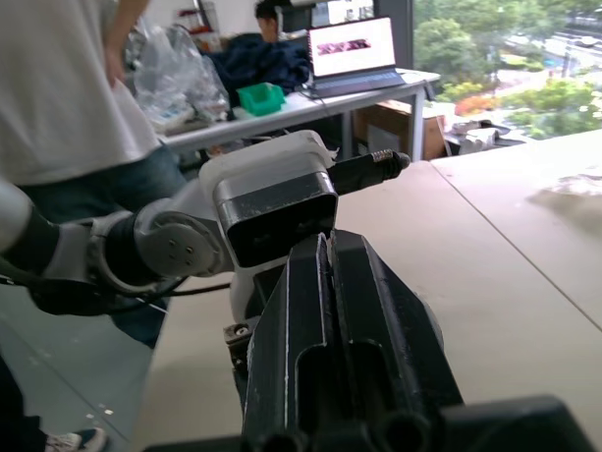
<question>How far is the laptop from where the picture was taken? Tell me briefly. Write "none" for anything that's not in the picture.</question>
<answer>In this image, the depth of the laptop is roughly 1.644m.</answer>
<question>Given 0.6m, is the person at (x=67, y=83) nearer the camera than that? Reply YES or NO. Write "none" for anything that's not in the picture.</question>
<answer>NO.</answer>
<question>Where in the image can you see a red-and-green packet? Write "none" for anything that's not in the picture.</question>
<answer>none</answer>
